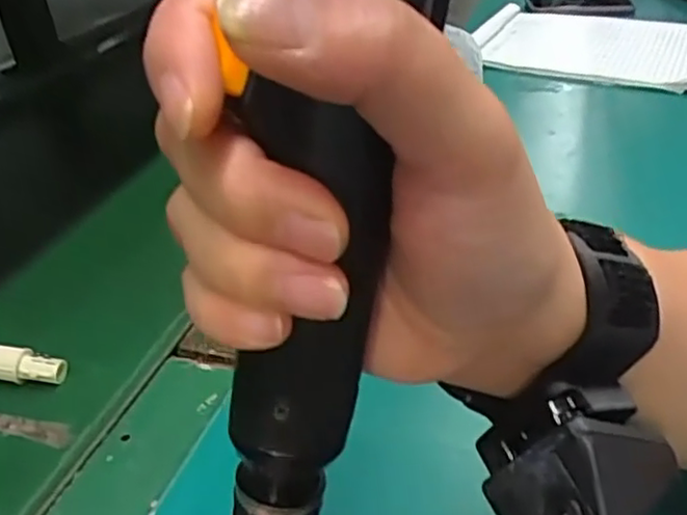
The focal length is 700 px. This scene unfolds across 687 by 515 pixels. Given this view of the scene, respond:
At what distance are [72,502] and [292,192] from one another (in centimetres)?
25.9

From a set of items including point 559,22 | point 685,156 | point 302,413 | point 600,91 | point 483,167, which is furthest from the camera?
point 559,22

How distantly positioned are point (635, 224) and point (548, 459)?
773mm

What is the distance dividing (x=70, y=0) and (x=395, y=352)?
1.161 m

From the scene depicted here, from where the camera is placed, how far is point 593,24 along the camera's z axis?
0.898 metres

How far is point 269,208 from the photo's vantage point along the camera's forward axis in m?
0.140

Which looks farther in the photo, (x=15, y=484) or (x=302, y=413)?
(x=15, y=484)

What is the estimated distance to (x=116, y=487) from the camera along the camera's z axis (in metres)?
0.337

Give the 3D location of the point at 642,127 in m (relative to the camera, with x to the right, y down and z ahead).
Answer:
(0.329, -0.143, 0.746)

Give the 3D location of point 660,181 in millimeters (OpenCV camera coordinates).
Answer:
(383, -92, 819)

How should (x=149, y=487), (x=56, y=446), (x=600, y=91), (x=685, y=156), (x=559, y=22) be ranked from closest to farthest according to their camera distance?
(x=149, y=487), (x=56, y=446), (x=600, y=91), (x=685, y=156), (x=559, y=22)

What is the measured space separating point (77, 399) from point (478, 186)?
33.8 cm

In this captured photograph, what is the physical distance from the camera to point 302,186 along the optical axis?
14.3 cm

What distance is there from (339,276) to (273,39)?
0.162ft

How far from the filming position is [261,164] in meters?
0.143

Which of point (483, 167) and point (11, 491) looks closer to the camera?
point (483, 167)

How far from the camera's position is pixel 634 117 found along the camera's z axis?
2.401ft

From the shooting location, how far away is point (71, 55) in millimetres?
875

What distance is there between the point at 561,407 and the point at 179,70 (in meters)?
0.127

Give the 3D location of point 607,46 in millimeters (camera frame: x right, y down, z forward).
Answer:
(345, -276, 890)

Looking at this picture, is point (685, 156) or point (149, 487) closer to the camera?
point (149, 487)

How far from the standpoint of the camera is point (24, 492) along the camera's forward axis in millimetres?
350

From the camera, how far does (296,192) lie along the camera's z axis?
0.141m
